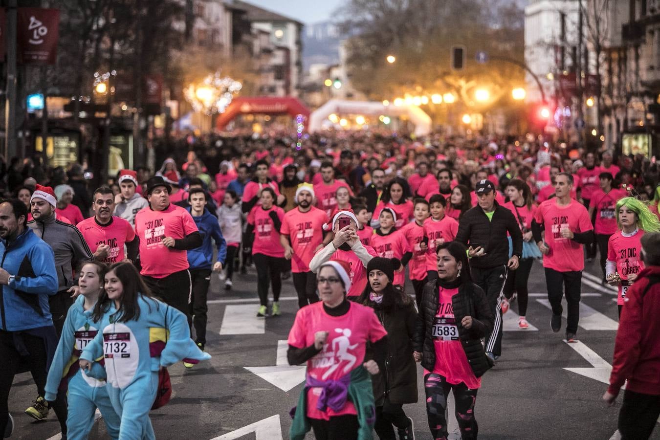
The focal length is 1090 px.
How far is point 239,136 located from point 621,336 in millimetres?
45224

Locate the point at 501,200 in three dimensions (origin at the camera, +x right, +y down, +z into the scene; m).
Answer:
(2.38, -0.27, 15.05)

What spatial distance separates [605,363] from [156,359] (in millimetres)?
5881

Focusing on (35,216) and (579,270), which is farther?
(579,270)

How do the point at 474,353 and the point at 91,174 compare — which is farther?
the point at 91,174

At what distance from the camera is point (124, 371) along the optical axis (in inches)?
260

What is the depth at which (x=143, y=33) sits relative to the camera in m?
39.5

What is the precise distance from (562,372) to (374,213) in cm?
453

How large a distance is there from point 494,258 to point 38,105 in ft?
60.3

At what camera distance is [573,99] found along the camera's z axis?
64.3 meters

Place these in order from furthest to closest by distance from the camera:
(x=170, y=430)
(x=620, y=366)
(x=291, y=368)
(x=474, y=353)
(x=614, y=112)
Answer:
(x=614, y=112) → (x=291, y=368) → (x=170, y=430) → (x=474, y=353) → (x=620, y=366)

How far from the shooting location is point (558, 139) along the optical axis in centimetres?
5078

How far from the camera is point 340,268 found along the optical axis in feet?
20.5

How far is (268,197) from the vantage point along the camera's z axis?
46.1 ft

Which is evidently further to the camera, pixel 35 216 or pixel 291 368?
pixel 291 368

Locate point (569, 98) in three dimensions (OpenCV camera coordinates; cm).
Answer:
(1076, -546, 4897)

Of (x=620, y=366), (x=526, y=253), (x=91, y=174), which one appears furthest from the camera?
(x=91, y=174)

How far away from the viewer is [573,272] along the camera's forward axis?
39.2 feet

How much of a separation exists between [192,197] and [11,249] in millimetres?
4385

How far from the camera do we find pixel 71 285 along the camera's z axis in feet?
30.0

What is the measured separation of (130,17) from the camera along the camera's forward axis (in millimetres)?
37562

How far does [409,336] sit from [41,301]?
280 centimetres

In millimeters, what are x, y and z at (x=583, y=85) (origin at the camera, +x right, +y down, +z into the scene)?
(11388, -6039, 48812)
